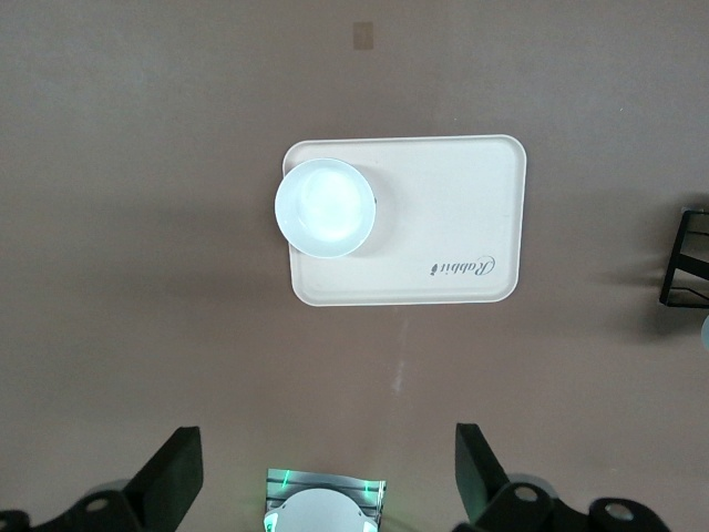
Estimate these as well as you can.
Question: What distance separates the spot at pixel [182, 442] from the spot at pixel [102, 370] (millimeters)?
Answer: 610 millimeters.

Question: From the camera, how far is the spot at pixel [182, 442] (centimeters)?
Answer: 13.6 centimeters.

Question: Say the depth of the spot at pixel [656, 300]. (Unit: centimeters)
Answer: 59.4 centimeters.

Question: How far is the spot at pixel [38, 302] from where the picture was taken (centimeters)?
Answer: 61.2 centimeters.

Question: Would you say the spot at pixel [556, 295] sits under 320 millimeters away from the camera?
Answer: Nope.

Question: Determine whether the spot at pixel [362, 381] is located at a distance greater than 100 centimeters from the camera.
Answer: Nope.

